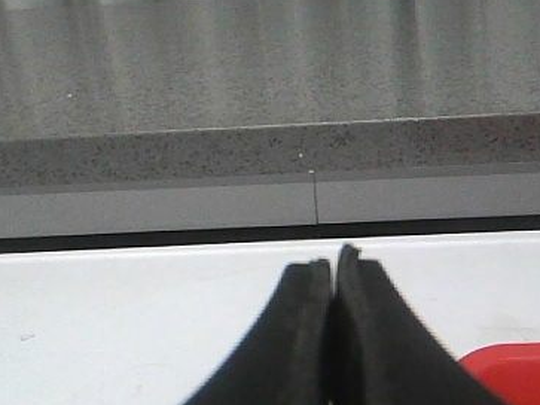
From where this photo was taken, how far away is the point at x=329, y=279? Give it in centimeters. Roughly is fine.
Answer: 12 cm.
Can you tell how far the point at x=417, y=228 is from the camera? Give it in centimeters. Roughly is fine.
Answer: 57 cm.
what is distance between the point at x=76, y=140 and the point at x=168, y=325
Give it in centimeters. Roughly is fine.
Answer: 17 cm.
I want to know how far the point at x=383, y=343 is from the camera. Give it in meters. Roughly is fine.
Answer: 0.09 m.
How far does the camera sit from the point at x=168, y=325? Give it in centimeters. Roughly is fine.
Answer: 49 cm.
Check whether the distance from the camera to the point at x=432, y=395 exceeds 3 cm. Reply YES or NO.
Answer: YES.
